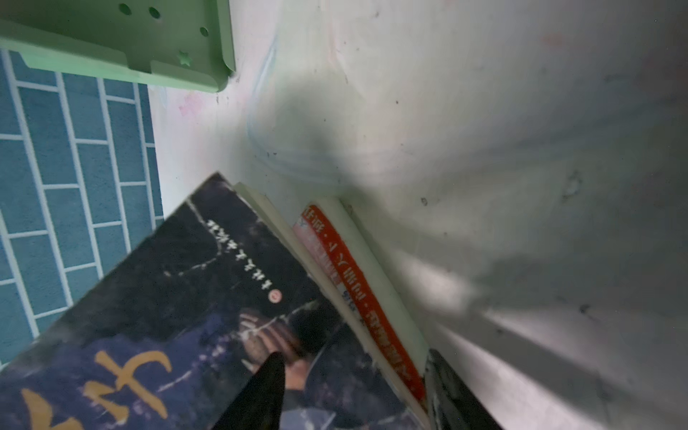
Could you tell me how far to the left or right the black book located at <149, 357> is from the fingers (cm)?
7.9 centimetres left.
